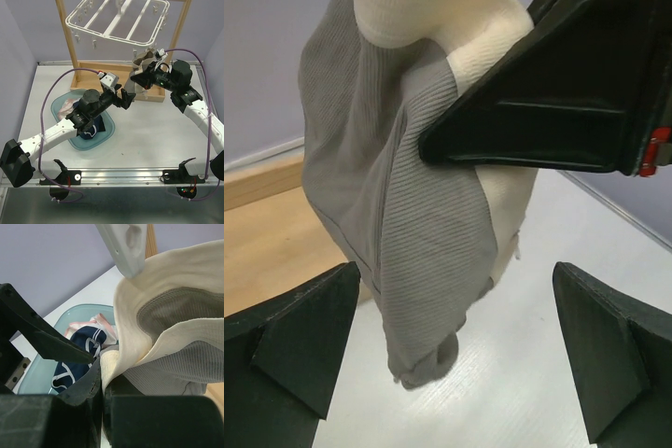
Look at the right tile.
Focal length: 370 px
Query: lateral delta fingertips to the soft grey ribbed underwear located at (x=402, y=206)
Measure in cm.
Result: left by 2.1 centimetres
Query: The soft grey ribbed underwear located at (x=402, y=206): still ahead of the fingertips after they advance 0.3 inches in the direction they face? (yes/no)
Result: yes
